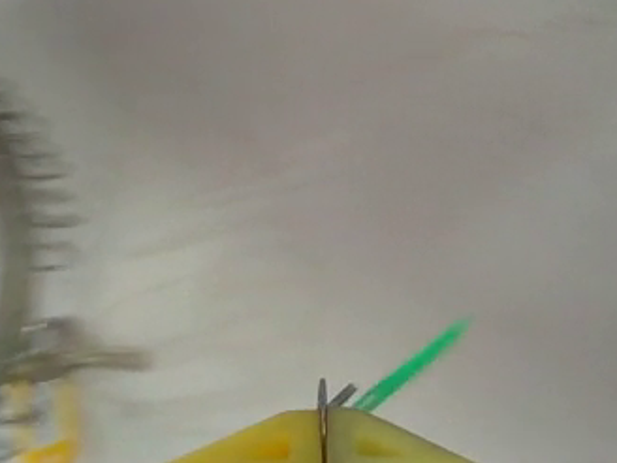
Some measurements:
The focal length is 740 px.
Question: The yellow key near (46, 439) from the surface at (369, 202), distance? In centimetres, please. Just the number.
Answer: 15

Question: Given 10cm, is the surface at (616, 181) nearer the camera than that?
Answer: no

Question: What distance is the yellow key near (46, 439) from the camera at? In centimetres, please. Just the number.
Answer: 29

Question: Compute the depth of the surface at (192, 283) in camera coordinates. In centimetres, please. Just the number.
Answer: 29

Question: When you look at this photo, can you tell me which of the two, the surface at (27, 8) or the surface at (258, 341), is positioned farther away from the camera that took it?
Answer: surface at (27, 8)

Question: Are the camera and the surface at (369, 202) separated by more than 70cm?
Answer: no

